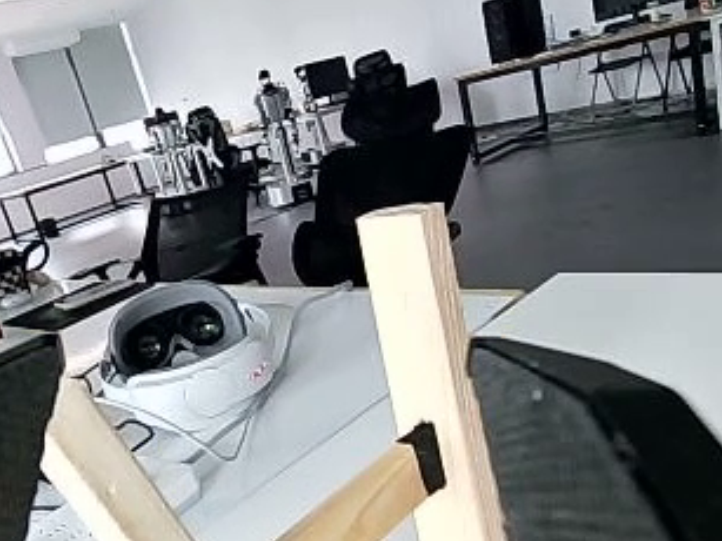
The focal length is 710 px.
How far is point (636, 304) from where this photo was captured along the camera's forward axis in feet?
2.412

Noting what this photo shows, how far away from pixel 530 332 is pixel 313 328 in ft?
0.934

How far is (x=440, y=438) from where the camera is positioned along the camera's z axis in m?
0.311

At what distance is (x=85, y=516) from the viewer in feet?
0.685

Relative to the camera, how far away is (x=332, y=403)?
685mm

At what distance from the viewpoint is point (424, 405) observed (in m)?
0.315

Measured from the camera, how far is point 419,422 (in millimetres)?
317

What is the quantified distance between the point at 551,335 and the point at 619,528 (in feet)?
2.178

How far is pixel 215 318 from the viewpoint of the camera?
2.931 feet

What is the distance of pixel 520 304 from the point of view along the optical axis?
80.1cm

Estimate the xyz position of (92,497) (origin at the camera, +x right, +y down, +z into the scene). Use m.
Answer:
(-0.077, 0.065, 0.193)

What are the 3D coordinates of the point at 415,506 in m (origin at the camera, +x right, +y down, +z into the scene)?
(0.022, 0.097, 0.294)

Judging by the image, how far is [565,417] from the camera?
0.248ft

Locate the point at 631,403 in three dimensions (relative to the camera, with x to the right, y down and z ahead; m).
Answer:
(0.026, 0.013, 0.073)
